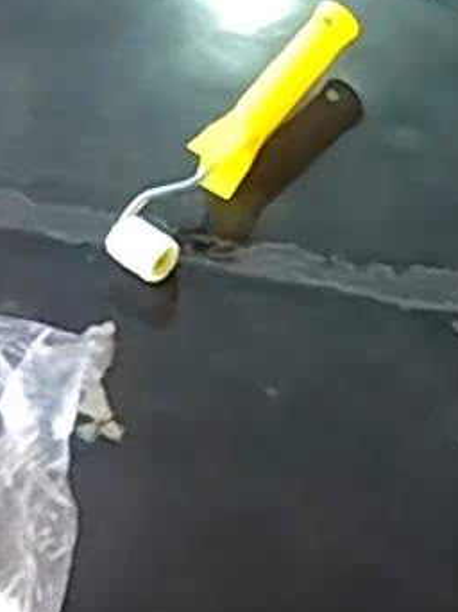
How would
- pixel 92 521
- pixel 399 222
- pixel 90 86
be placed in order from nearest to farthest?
pixel 92 521 → pixel 399 222 → pixel 90 86

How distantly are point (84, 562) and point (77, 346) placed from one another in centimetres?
10.8

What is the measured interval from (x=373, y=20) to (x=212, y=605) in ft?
1.234

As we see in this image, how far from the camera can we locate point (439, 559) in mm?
497

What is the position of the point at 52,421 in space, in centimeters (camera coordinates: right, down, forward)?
(-7.3, 4.7, 44.2)

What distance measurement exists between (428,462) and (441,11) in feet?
1.023

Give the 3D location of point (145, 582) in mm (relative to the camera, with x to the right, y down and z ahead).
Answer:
(-38, 125, 493)

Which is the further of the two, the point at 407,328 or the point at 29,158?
the point at 29,158

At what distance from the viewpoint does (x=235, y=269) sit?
0.584m

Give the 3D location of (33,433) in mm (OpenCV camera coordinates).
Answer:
(-80, 52, 438)

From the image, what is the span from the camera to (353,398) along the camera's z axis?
537 mm

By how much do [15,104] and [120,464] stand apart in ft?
0.829

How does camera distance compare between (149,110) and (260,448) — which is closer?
(260,448)

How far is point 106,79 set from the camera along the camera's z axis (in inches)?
26.07

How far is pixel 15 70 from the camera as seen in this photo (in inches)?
26.47

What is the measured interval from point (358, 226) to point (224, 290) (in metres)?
0.085

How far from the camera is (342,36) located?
627mm

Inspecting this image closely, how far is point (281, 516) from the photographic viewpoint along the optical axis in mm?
509

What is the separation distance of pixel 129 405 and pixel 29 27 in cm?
29.7

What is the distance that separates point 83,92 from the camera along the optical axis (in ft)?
2.150

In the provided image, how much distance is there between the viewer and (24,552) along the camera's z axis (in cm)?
44.4

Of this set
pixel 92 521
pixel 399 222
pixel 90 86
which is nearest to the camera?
pixel 92 521
